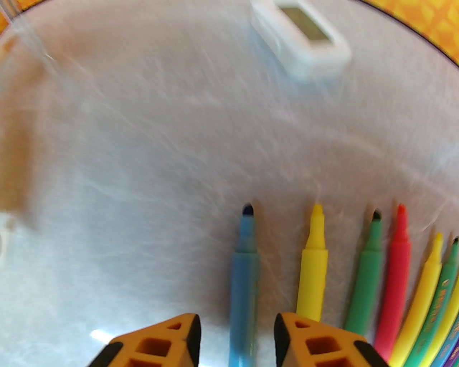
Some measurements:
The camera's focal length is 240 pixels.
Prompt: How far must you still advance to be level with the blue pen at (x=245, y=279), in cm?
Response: ~2.8 centimeters

